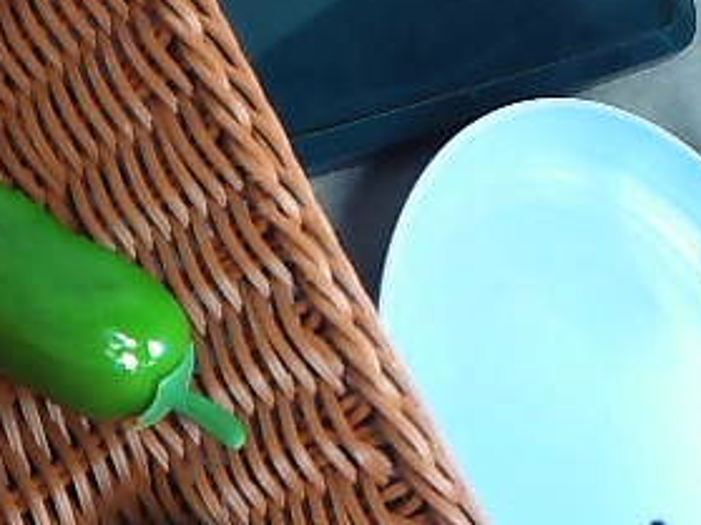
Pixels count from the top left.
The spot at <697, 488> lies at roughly 37 cm from the camera.
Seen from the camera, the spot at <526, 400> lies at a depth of 35 cm.
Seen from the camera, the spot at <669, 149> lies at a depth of 39 cm.
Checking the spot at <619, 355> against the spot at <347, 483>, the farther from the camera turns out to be the spot at <619, 355>.
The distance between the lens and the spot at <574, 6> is 43 cm.
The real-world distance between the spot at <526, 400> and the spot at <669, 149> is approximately 11 cm.
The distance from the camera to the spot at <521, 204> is 37 cm.
